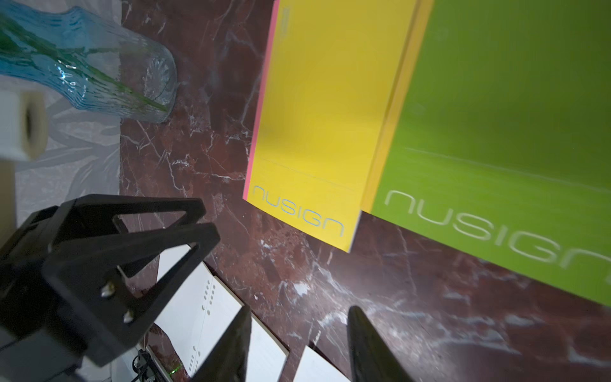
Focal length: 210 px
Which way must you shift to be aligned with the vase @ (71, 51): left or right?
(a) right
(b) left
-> (b)
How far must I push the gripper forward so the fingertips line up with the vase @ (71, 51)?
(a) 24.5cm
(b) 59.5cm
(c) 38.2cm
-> (a)
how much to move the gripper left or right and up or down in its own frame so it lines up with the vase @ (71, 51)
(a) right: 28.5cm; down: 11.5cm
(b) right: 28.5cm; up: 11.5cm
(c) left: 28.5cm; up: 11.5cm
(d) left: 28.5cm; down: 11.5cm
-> (c)
